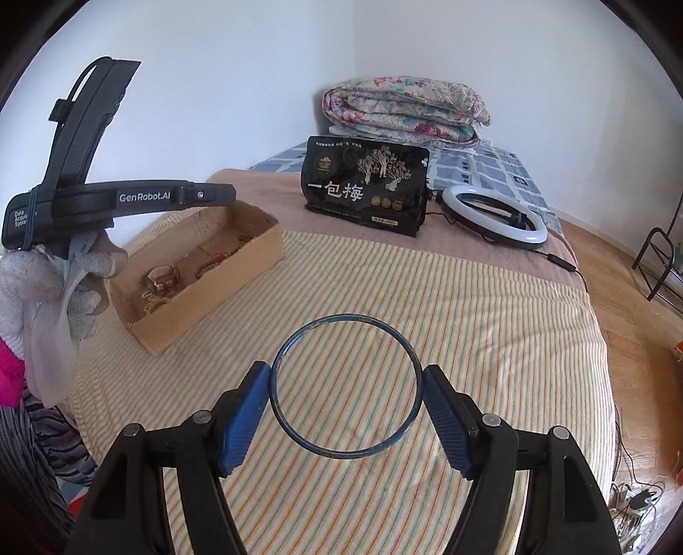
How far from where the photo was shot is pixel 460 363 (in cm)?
26.6

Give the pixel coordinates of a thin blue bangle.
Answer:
(346, 387)

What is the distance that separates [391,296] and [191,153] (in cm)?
69.2

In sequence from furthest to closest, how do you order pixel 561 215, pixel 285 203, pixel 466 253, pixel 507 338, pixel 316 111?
pixel 561 215, pixel 316 111, pixel 285 203, pixel 466 253, pixel 507 338

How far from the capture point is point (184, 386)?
0.819 ft

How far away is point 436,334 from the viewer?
29.3cm

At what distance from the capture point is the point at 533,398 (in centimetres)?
22.4

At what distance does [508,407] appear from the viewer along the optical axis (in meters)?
0.222

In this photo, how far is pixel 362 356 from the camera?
27.8 cm

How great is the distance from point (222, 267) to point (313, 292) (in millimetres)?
123

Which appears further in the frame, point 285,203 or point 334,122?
point 334,122

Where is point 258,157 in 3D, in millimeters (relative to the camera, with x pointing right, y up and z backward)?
(-317, 515, -839)

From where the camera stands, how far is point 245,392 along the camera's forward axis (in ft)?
0.299

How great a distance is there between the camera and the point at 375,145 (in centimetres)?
38.8

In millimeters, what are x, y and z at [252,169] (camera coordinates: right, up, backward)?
(-310, 437, -786)

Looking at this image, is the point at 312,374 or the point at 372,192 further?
the point at 372,192

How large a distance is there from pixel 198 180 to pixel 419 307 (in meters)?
0.718

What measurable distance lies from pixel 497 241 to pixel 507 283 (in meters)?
0.114
